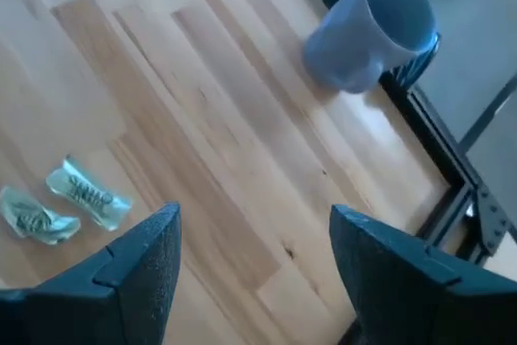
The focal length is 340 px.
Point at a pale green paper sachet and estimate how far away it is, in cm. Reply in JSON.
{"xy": [34, 221], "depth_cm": 22.6}
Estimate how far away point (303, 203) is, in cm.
32.4
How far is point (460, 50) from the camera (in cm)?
206.5
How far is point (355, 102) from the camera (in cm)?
38.2
